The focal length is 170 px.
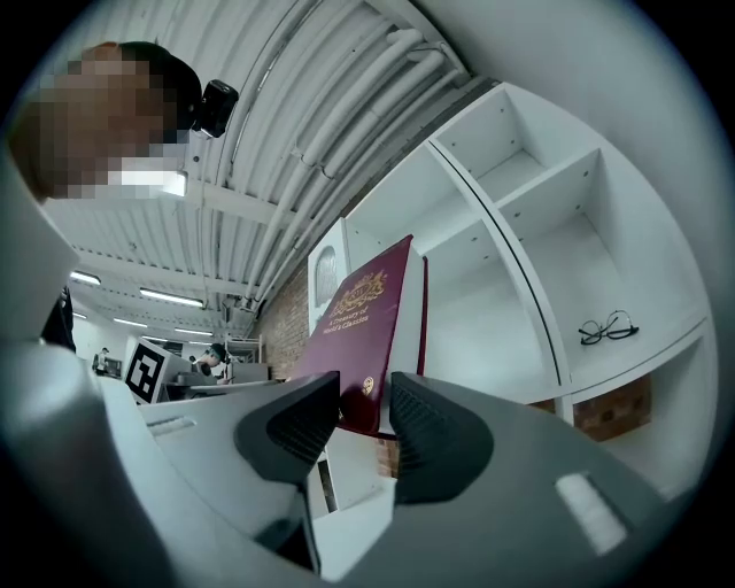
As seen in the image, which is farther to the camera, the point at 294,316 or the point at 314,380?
the point at 294,316

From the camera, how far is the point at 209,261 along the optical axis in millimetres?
2146

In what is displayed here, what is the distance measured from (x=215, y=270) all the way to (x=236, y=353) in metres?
1.772

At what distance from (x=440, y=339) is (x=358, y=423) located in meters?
0.507

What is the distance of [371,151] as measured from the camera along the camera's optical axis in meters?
0.901

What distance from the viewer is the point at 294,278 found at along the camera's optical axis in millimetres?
1999

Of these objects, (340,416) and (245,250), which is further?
(245,250)

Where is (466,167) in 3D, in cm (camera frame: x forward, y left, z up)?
(44.9, -32.7, 40.3)

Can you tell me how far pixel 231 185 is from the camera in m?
1.250

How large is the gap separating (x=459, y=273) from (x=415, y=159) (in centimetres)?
37.2

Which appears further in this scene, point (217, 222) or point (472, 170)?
point (217, 222)

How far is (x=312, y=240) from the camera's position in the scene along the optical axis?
1696mm

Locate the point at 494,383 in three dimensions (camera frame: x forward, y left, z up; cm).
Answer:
(38.2, -35.3, -25.5)

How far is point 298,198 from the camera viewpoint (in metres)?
1.506

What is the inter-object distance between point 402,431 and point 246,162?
1863mm

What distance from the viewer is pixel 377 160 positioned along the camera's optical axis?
1010mm

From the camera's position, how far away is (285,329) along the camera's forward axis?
1.988 m

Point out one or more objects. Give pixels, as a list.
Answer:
- book (358, 334)
